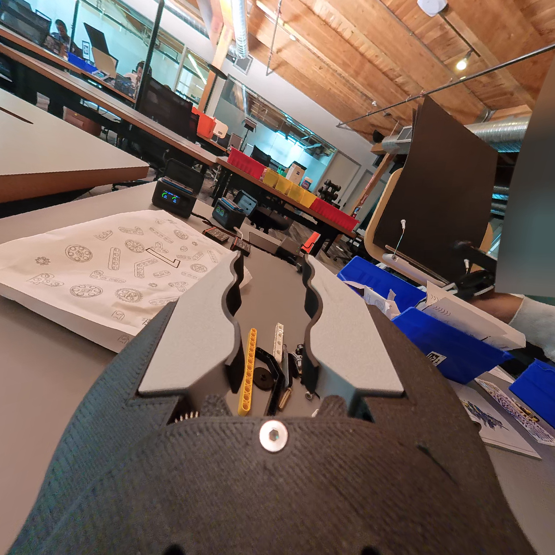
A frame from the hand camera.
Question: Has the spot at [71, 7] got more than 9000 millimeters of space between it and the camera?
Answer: no

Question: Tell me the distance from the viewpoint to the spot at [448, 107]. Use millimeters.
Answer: The depth is 3951 millimeters.

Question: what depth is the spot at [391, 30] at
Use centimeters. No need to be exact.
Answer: 337 centimeters or so.

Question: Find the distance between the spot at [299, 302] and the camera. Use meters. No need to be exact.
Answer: It's 0.42 meters away.

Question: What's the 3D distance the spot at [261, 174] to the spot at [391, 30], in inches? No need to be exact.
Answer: Approximately 146 inches.

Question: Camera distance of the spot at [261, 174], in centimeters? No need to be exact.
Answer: Estimated at 171 centimeters.

